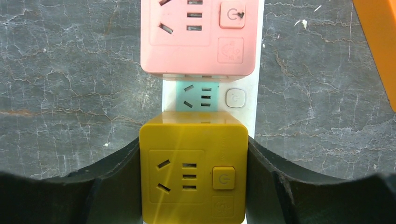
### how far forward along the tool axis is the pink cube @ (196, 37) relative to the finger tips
1.3 cm

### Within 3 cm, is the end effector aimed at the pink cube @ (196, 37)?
no

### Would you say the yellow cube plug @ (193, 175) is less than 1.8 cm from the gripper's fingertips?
no

